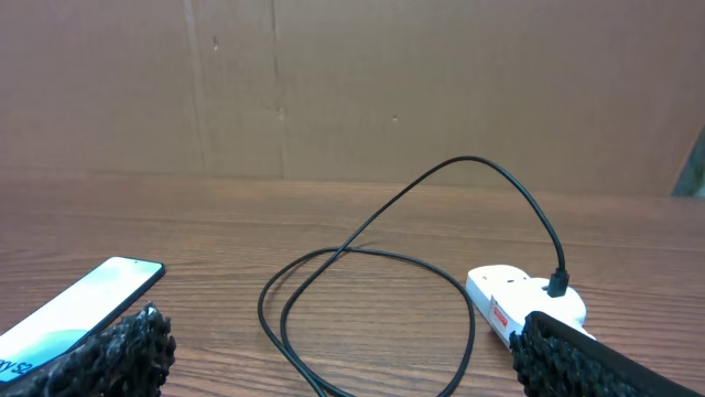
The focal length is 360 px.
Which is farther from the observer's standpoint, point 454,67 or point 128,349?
point 454,67

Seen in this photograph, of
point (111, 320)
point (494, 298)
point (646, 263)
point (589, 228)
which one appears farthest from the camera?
point (589, 228)

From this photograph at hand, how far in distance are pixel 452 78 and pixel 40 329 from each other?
583 millimetres

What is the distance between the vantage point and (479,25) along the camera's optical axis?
52.1cm

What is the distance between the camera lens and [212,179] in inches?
25.48

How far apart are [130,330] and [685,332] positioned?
45.1 centimetres

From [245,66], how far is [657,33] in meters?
0.61

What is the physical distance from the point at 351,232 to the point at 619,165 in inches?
18.18

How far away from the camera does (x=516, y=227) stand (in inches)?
19.59

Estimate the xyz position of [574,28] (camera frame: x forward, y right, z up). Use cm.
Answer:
(50.9, 32.3, 24.2)

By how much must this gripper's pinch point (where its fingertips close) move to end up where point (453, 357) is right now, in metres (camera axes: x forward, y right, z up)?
(0.210, 0.089, -0.103)

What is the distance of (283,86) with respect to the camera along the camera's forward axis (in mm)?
587

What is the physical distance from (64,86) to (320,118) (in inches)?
18.01

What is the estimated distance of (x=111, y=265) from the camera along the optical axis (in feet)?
1.33

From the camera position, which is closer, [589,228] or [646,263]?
[646,263]

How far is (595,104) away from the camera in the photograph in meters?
0.55

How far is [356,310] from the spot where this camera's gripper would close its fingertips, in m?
0.27

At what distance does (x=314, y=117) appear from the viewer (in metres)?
0.60

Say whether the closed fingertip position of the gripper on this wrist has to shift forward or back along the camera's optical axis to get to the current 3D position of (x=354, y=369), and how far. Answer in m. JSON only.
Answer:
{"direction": "forward", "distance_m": 0.199}

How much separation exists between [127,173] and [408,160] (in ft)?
1.72

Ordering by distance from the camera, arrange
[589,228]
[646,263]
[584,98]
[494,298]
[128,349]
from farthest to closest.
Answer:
[584,98] > [589,228] > [646,263] > [494,298] > [128,349]

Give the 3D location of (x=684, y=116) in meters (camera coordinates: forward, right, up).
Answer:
(0.542, 0.512, 0.123)

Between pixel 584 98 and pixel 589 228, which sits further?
pixel 584 98

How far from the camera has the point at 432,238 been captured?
473 millimetres

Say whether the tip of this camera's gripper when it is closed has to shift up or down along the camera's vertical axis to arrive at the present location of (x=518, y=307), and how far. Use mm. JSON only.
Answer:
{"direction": "down", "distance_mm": 54}

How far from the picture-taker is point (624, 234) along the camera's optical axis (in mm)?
484

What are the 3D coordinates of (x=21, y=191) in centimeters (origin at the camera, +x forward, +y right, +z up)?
(60.1, -55.6, 0.9)
